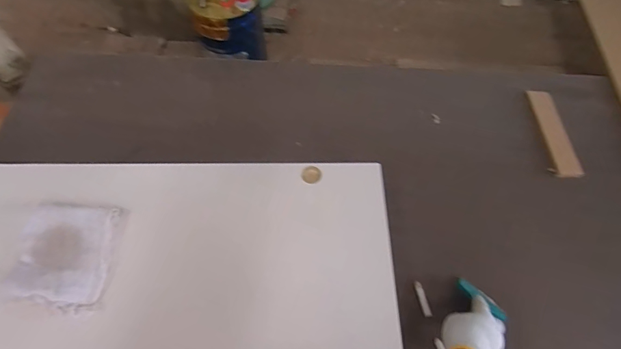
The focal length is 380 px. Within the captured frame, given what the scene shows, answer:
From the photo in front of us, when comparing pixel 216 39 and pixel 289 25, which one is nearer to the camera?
pixel 216 39

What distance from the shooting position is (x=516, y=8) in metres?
1.957

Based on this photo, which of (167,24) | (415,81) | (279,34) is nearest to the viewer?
(415,81)

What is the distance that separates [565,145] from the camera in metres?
0.847

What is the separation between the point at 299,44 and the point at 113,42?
0.899 meters

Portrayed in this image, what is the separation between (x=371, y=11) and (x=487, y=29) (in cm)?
54.8

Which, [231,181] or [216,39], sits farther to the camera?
[216,39]

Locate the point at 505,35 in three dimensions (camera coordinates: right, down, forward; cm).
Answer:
(90.1, -64.4, 177.9)

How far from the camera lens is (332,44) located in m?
1.850

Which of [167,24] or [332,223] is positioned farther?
[167,24]

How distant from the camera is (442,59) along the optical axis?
1.736 m

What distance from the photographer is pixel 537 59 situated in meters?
1.683

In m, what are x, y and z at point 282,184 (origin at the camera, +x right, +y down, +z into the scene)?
(-0.047, 0.017, 0.658)

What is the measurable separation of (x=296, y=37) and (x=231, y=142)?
101.5cm

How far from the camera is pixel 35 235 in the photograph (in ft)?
1.832

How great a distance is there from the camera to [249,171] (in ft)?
2.184

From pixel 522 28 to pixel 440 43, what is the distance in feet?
1.394

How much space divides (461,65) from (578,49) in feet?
1.750

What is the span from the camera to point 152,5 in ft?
5.472

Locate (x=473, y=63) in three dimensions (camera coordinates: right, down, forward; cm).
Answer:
(71.3, -48.3, 167.9)

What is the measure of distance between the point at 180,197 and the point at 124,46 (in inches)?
60.20

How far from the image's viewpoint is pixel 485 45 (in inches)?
68.17

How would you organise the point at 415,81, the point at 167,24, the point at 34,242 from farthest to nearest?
1. the point at 167,24
2. the point at 415,81
3. the point at 34,242
